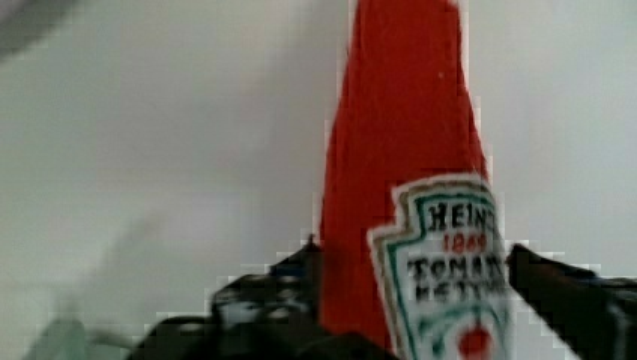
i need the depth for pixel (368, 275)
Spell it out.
Sixteen centimetres

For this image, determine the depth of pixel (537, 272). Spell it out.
Fifteen centimetres

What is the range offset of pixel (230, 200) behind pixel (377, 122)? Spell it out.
Three centimetres

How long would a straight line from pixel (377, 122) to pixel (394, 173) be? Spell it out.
Two centimetres

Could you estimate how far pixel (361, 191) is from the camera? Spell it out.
Seventeen centimetres

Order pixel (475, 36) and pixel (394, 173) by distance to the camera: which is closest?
Pixel (394, 173)

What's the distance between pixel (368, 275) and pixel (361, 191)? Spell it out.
Three centimetres

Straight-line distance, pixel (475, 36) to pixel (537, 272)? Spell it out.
Eleven centimetres

